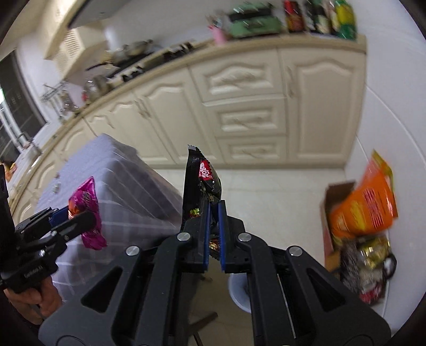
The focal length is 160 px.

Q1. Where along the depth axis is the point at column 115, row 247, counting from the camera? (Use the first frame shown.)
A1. It's roughly 22.3 cm from the lens.

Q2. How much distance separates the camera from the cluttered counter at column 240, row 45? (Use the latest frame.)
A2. Maybe 52.8 cm.

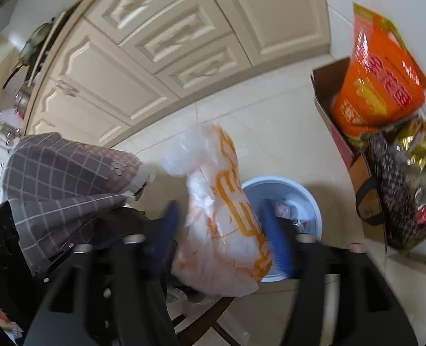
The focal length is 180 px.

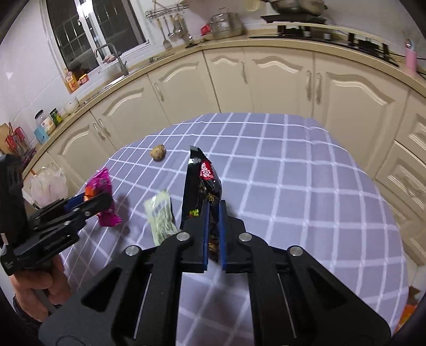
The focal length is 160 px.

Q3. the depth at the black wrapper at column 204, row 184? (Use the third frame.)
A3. The depth is 12.4 cm.

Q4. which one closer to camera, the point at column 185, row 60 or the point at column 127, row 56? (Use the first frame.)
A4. The point at column 185, row 60 is the nearer one.

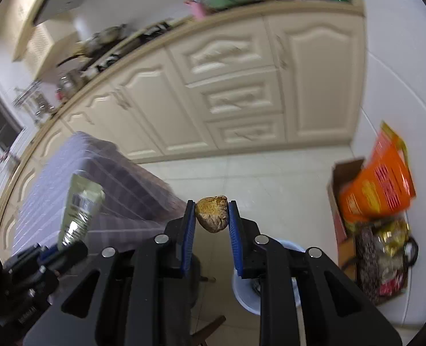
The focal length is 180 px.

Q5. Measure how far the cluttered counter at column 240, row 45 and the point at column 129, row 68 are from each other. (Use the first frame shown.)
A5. Close to 74.3 cm.

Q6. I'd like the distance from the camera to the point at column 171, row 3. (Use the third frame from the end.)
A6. It's 40.6 cm away.

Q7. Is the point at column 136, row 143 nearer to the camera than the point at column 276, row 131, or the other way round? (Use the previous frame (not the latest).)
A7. Pretty sure it's the point at column 276, row 131.

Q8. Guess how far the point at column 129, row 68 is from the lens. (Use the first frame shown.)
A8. The camera is 83.9 cm from the point at column 129, row 68.

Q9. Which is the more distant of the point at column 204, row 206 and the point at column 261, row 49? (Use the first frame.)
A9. The point at column 261, row 49 sits farther back.

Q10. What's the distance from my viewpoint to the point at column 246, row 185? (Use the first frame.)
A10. It's roughly 102.2 cm from the lens.

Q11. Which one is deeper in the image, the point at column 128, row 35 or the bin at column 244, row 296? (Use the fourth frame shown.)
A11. The point at column 128, row 35 sits farther back.

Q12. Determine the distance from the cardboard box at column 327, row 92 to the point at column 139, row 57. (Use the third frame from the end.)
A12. Looks like 77.1 cm.

